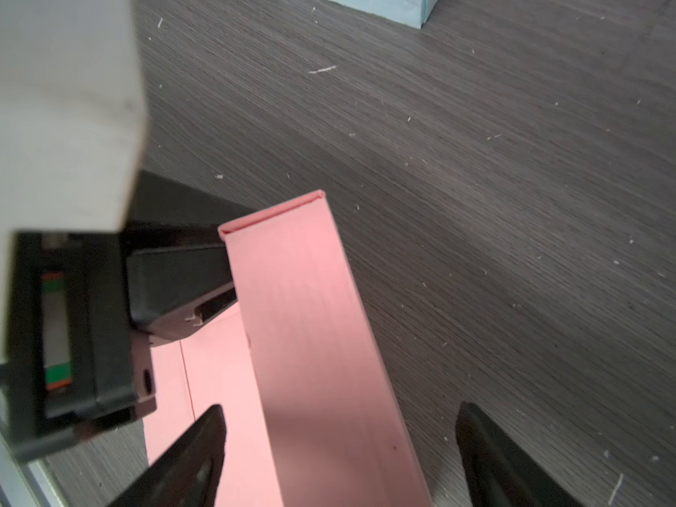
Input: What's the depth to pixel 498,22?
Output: Roughly 200 mm.
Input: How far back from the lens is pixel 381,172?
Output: Roughly 204 mm.
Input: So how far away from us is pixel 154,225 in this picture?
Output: Roughly 95 mm.
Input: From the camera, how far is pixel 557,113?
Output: Roughly 181 mm.
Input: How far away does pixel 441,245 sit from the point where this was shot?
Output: Roughly 186 mm.
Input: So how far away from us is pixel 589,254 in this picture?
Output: Roughly 165 mm.
